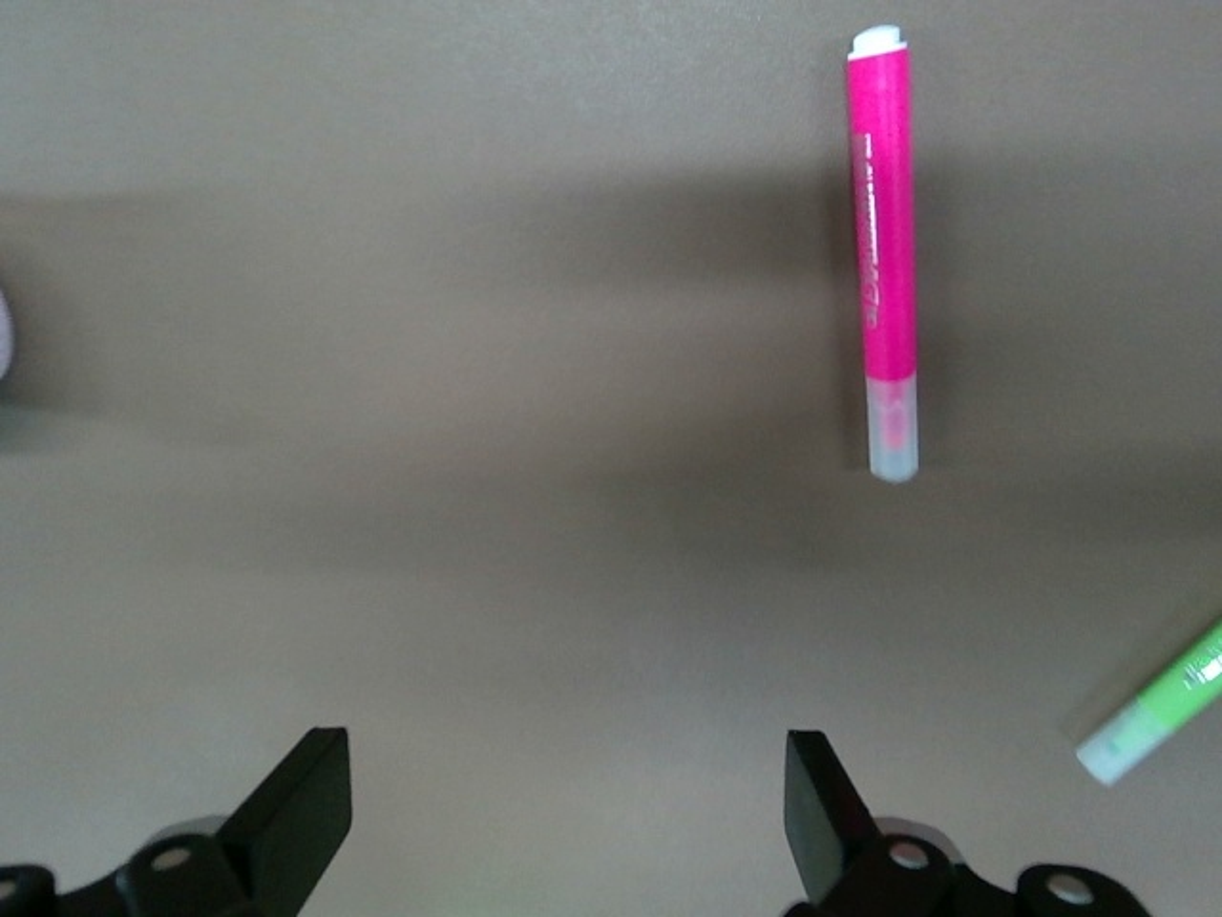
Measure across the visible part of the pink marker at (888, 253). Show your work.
True size: about 1.6 cm
Endpoints: (858, 255), (913, 252)
Apparent size = sqrt((913 - 858)^2 + (255 - 252)^2) = 55 px
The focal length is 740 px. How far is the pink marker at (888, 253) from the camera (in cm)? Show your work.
Distance = focal length * true size / apparent size = 740 * 1.6 / 55 = 21.5 cm
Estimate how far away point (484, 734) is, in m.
0.336
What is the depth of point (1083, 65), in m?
0.196
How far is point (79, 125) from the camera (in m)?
0.233
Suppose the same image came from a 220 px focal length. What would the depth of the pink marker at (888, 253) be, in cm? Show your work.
Distance = focal length * true size / apparent size = 220 * 1.6 / 55 = 6.4 cm
